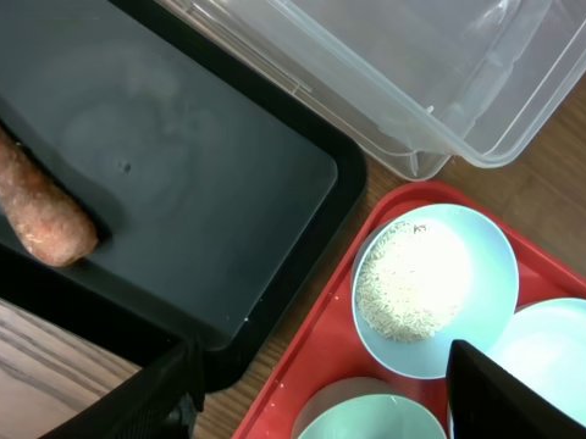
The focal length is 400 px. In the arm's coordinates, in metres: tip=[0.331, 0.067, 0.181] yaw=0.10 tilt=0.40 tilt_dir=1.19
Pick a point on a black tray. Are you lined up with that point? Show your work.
Black tray: pixel (214, 177)
Where the gripper would land: (275, 240)
Gap right in the image ≈ -0.041 m
Gap up in the image ≈ 0.044 m
Image right, in the arm's axes = (cos(yaw), sin(yaw)) = (cos(0.10), sin(0.10)) = (0.995, 0.100)
Image up, in the arm's axes = (-sin(yaw), cos(yaw)) = (-0.100, 0.995)
Move = gap right * image right + gap up * image up = -0.041 * (0.995, 0.100) + 0.044 * (-0.100, 0.995) = (-0.045, 0.040) m
Target = tip + move = (0.331, 0.067) + (-0.045, 0.040) = (0.286, 0.107) m
Distance to move = sqrt((-0.045)^2 + 0.040^2) = 0.060 m
Lined up (within 0.02 m)? 0.060 >= 0.02, so no
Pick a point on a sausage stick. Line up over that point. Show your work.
Sausage stick: pixel (54, 227)
Where the gripper would land: (275, 240)
Gap right in the image ≈ -0.127 m
Gap up in the image ≈ 0.016 m
Image right, in the arm's axes = (cos(yaw), sin(yaw)) = (cos(0.10), sin(0.10)) = (0.995, 0.100)
Image up, in the arm's axes = (-sin(yaw), cos(yaw)) = (-0.100, 0.995)
Move = gap right * image right + gap up * image up = -0.127 * (0.995, 0.100) + 0.016 * (-0.100, 0.995) = (-0.128, 0.003) m
Target = tip + move = (0.331, 0.067) + (-0.128, 0.003) = (0.203, 0.070) m
Distance to move = sqrt((-0.128)^2 + 0.003^2) = 0.128 m
Lined up to begin with (within 0.02 m)? 0.128 >= 0.02, so no
